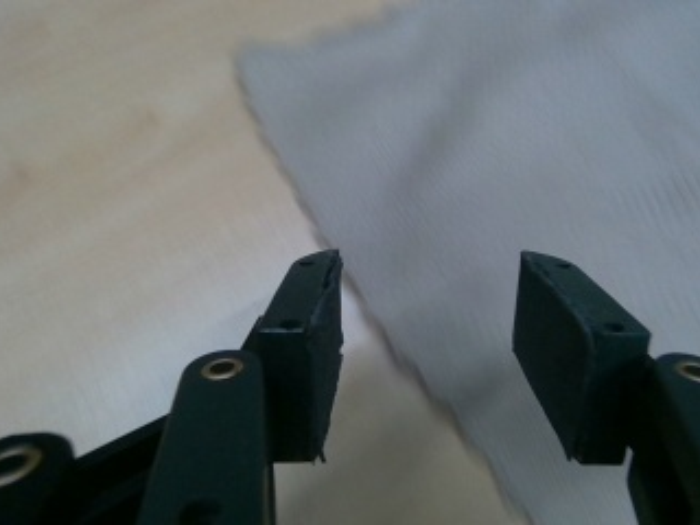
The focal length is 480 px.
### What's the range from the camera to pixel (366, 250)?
13.5 centimetres.

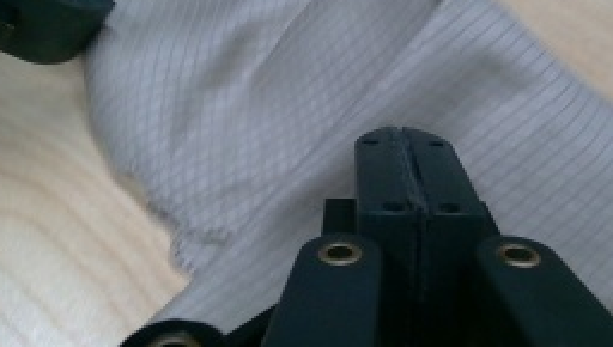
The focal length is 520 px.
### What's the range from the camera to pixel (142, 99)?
13.5 centimetres.

